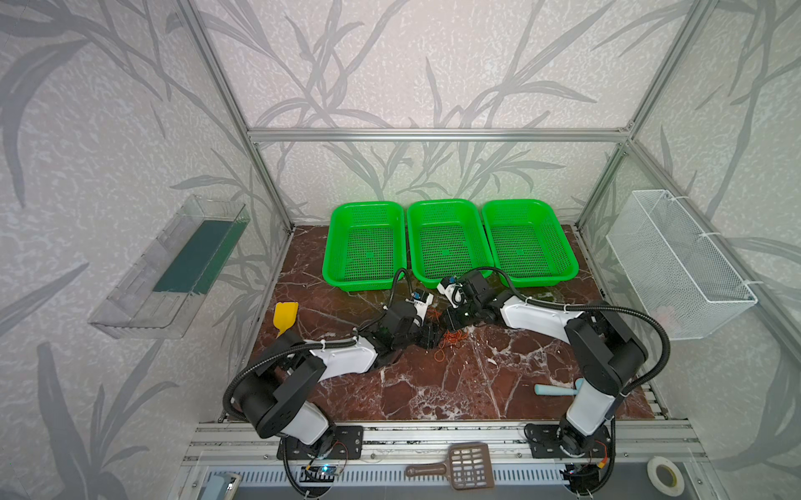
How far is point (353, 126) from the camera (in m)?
0.96
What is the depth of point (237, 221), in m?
0.75
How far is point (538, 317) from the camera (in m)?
0.59
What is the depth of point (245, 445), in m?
0.76
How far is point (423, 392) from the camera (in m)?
0.83
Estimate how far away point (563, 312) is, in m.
0.55
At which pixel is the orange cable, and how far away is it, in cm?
(464, 344), 92.0 cm
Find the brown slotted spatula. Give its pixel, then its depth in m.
(468, 466), 0.724 m
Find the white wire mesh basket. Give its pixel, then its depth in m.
(696, 297), 0.621 m
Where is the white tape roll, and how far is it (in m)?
(656, 461), 0.719 m
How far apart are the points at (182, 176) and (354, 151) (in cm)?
48.2
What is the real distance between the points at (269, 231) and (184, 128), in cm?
46.4
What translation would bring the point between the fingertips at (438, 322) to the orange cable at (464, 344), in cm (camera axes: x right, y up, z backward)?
7.8, -6.9, -0.7
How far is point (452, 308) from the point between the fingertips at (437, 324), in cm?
8.8
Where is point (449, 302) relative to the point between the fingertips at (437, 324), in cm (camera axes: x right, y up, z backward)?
2.9, 7.2, 4.3
